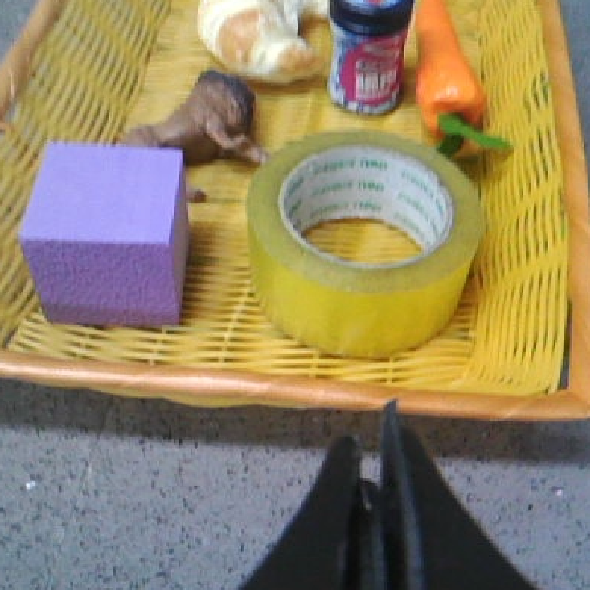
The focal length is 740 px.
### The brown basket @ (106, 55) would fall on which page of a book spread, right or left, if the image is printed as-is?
left

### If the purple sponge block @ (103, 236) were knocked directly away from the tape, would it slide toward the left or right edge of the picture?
left

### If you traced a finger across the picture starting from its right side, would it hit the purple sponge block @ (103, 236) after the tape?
yes

